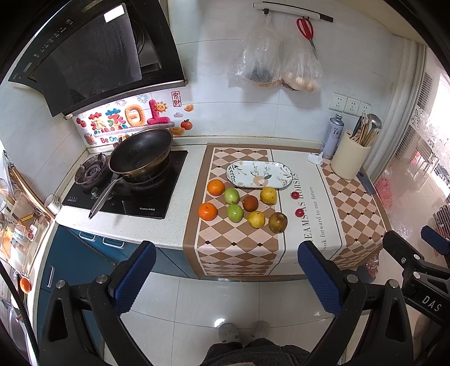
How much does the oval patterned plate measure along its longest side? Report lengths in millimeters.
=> 277
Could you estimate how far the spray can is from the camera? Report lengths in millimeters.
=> 660
